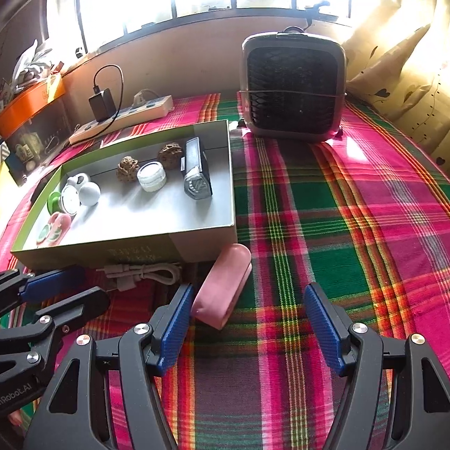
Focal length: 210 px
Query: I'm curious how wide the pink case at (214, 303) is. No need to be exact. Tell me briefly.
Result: About 2 cm across.
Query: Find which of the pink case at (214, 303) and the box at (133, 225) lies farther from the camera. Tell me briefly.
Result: The box is further away.
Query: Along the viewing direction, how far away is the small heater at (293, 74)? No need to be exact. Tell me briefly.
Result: 17 cm.
